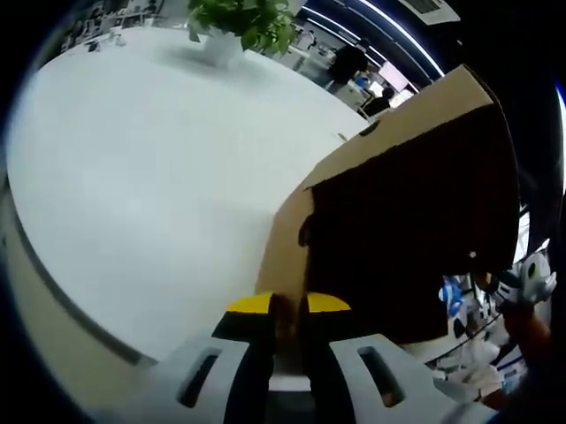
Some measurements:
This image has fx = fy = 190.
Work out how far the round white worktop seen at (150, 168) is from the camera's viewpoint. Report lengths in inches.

About 6.9 inches.

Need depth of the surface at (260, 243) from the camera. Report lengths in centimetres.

About 20.5 centimetres.

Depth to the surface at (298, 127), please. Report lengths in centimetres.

About 41.4 centimetres.

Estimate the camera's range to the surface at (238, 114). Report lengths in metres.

About 0.322 metres.

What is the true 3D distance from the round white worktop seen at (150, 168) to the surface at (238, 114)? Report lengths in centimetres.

About 21.3 centimetres.

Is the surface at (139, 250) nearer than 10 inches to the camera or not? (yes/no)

Yes.

